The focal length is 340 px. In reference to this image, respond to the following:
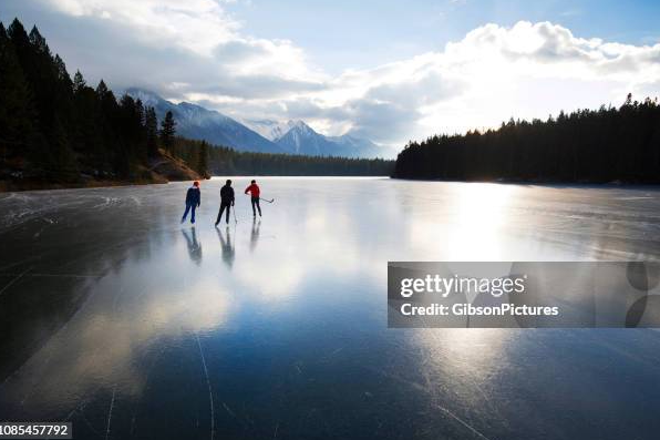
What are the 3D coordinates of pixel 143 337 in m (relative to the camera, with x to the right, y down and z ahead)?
(-2.62, 1.65, 4.79)

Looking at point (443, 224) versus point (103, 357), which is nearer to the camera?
point (103, 357)

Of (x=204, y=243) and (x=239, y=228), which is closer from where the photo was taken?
(x=204, y=243)

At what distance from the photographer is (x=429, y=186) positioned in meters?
67.7

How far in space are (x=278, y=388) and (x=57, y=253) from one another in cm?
941

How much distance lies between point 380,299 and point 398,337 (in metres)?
1.50

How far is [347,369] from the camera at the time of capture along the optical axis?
4.11 meters

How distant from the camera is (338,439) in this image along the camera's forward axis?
301cm

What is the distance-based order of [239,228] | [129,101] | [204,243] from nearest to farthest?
[204,243] → [239,228] → [129,101]

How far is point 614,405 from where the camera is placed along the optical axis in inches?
137

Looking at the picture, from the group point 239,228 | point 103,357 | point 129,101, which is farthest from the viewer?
point 129,101

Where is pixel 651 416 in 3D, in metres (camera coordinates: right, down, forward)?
(3.13, 1.91, 3.36)

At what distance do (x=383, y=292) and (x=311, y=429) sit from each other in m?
3.98

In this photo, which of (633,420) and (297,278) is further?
(297,278)

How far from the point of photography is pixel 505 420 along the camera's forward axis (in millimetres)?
3261

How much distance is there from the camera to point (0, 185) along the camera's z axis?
112 feet

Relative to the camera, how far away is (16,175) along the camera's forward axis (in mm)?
36883

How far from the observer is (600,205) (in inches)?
1104

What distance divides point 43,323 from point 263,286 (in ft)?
11.6

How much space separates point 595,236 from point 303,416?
47.5 ft

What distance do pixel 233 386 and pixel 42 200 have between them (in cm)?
3141

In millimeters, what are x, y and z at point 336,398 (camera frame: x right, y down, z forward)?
(63, 1854, 3560)

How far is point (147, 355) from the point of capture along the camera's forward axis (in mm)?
4296
